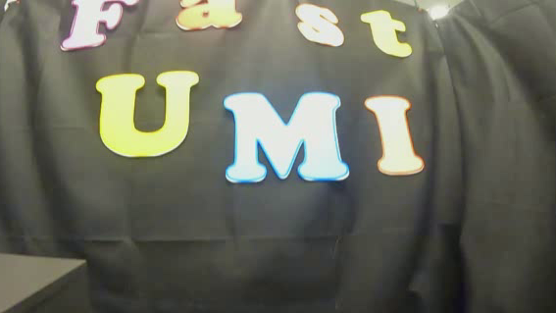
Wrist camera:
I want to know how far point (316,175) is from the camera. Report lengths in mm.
948mm
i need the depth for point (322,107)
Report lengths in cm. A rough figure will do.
101cm
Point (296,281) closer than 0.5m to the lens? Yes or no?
No
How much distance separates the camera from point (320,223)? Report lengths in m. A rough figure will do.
0.92m
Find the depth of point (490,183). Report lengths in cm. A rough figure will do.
87cm
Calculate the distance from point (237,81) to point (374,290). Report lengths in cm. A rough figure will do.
85cm
